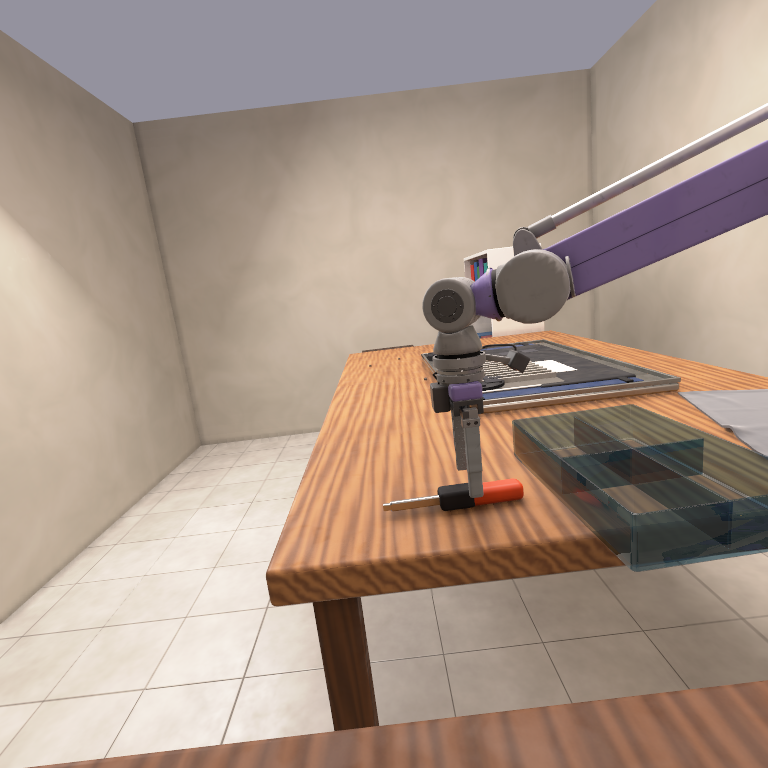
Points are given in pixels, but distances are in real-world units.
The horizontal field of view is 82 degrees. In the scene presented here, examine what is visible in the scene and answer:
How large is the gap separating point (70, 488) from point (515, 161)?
11.442ft

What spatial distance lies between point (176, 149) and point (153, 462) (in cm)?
223.8

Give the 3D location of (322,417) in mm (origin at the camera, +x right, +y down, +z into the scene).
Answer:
(-507, 276, 3643)

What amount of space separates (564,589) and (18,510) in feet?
7.124

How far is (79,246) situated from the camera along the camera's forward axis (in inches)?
95.35

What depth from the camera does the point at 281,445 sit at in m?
3.425

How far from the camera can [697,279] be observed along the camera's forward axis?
2.365m

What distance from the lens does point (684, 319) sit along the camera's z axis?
8.206ft

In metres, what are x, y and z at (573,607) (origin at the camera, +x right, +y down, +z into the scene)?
(0.618, 0.729, 1.442)

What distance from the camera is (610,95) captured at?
295.8 centimetres

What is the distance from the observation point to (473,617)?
57.06 inches

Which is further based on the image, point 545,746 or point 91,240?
point 91,240

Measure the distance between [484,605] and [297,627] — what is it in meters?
0.638

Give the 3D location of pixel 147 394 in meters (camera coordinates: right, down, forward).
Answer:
(-1.571, 0.070, 2.936)

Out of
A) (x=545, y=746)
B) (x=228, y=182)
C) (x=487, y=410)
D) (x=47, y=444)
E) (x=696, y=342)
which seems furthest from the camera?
(x=228, y=182)

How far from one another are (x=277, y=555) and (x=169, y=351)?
3.157m

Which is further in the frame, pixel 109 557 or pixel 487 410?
pixel 109 557

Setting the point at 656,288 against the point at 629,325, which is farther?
the point at 629,325

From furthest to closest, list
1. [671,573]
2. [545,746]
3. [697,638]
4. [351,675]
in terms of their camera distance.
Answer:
1. [671,573]
2. [697,638]
3. [351,675]
4. [545,746]

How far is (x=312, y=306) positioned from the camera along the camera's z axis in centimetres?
345.8

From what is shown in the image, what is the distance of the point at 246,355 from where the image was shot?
3.524 metres

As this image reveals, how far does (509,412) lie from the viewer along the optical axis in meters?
1.033

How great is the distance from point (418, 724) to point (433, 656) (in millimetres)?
1148
